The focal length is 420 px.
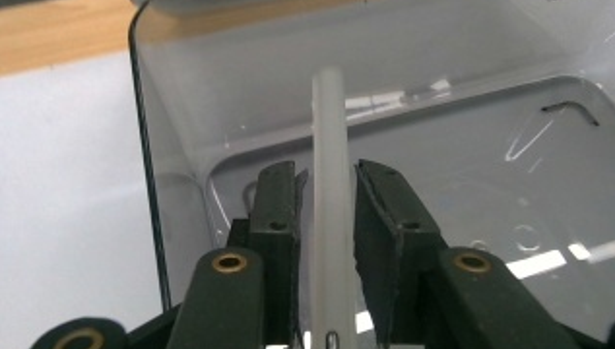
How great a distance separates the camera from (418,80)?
23.7cm

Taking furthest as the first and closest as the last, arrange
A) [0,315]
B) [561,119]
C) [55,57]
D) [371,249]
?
1. [55,57]
2. [561,119]
3. [0,315]
4. [371,249]

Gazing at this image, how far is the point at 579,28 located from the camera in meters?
0.265

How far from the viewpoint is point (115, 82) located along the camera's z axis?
9.34 inches

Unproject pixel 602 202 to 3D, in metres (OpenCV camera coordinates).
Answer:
(0.138, 0.013, 0.205)

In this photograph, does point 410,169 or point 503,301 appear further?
point 410,169

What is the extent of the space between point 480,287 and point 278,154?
15.7cm

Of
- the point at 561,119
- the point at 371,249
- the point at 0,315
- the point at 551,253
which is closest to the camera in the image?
the point at 371,249

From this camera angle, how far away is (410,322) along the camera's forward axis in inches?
3.12

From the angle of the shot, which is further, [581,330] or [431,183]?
[431,183]

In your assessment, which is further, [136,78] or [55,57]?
[55,57]

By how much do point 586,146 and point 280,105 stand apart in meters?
0.159

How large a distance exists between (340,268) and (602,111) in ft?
0.721

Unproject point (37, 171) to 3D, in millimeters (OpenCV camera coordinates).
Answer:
(-137, -2, 206)

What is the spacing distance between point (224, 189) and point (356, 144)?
0.071m

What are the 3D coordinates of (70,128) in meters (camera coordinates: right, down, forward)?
(-0.128, -0.025, 0.220)

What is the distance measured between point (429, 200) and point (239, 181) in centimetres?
9.2

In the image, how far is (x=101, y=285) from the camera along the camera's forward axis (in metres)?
0.178

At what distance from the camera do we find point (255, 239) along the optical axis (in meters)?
0.077

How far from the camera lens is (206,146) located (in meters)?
0.216

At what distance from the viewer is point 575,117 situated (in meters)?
0.231

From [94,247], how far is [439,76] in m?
0.199

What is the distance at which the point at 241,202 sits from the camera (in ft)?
0.654
